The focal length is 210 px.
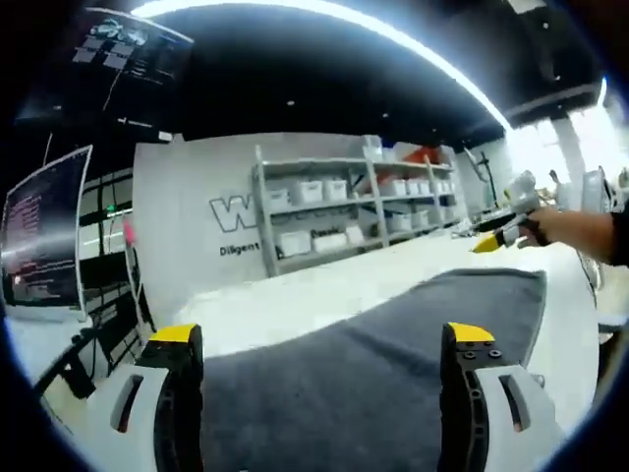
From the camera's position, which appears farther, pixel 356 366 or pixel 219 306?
pixel 219 306

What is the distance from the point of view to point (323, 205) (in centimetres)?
231.2

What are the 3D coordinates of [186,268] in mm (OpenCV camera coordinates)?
(-1607, 410, 2164)

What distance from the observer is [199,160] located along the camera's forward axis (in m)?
2.345

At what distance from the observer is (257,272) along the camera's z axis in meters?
2.574

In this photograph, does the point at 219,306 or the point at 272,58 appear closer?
the point at 219,306

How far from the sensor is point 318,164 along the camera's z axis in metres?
2.530

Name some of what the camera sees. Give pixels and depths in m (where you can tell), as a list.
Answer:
- white table (295,300): 0.600 m
- monitor (44,231)
- dark grey towel (373,344): 0.275 m

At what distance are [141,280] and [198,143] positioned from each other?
6.407ft

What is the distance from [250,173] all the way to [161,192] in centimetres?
124.2

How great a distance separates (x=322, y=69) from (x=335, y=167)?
1362mm

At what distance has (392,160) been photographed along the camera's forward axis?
2973 mm

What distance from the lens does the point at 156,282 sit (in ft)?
6.236

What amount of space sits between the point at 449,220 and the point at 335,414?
4.337m

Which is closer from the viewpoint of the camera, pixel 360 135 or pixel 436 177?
pixel 360 135

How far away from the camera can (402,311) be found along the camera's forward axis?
35.9 cm

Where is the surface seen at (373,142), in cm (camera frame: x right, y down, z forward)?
(85.2, -141.5, 286.9)

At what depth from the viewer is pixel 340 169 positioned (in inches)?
115.82
